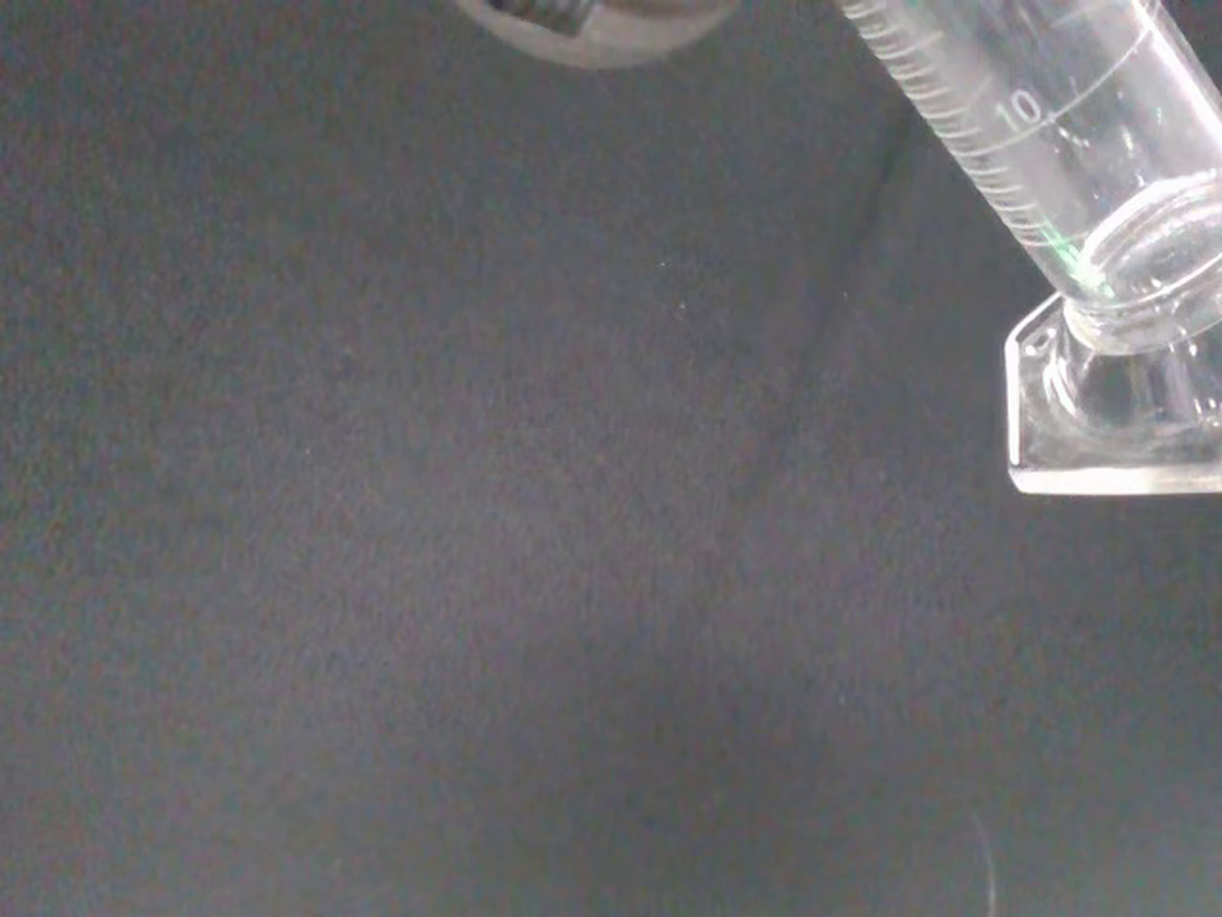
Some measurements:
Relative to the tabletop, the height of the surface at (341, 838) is 0.0cm.
